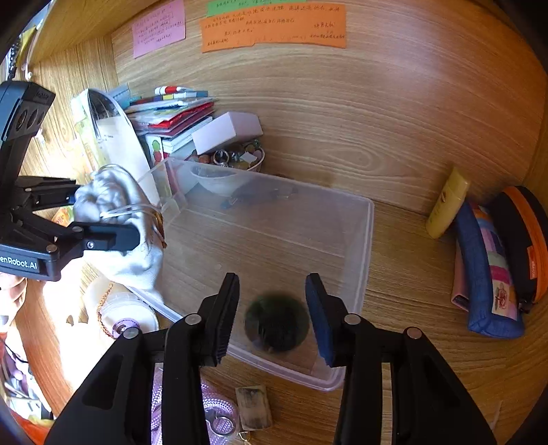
Measured from the camera, the spot at pixel (213, 200) is 11 inches away.
Measured from the camera, the spot at pixel (355, 81) is 8 inches away.
Measured from the camera, the spot at pixel (116, 300) is 5 inches away.
Measured from the camera, the spot at pixel (298, 337) is 7 inches away.
